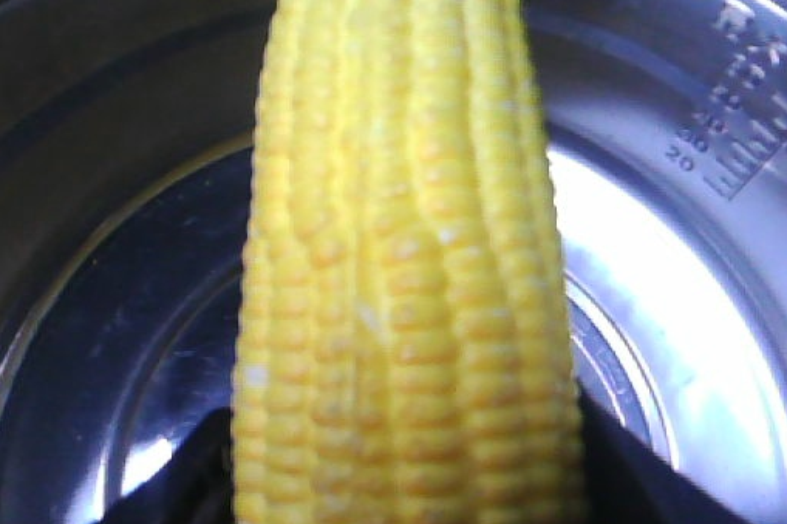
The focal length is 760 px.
The steel bowl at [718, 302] lies roughly 0.091 meters from the fingertips.
Lining up the fingers on the corn means moving them 0.001 meters left and 0.034 meters up.
